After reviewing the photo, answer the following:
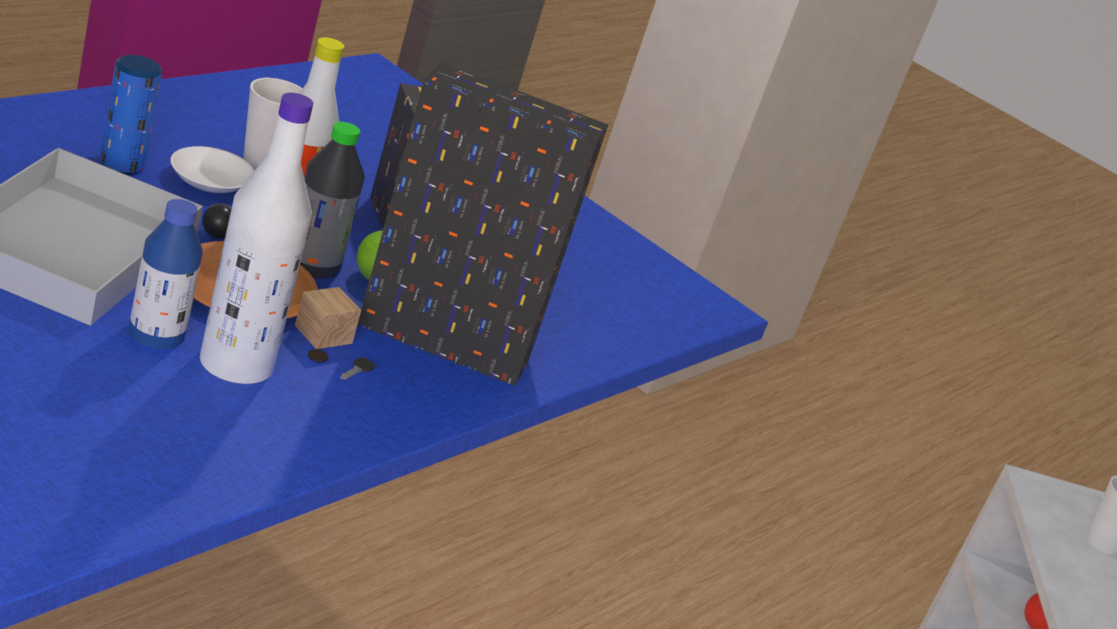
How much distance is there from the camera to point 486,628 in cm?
284.0

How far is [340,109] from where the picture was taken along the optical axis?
2.27 metres

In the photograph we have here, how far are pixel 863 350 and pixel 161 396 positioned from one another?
2780 mm

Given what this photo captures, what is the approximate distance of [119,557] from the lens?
1393mm

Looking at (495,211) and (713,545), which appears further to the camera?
(713,545)

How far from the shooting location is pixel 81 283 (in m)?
1.72

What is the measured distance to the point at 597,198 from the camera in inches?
142.48

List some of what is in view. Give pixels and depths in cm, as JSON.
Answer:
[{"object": "bottle", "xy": [167, 279], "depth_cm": 162.3}, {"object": "cube", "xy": [327, 318], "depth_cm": 172.9}]

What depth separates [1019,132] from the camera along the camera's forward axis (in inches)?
233.11

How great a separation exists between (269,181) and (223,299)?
0.448 ft

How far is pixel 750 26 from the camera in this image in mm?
3267

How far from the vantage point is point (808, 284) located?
3.96m

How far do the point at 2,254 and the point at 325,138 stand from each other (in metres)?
0.40

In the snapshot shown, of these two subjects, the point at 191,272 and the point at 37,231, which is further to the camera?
the point at 37,231

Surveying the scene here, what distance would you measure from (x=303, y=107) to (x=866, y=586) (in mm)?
2073

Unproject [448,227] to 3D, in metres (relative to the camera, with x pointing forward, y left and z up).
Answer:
(1.732, 0.116, 0.091)

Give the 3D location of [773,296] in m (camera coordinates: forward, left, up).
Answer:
(3.849, -0.503, 0.042)

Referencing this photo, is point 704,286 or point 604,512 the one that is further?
point 604,512
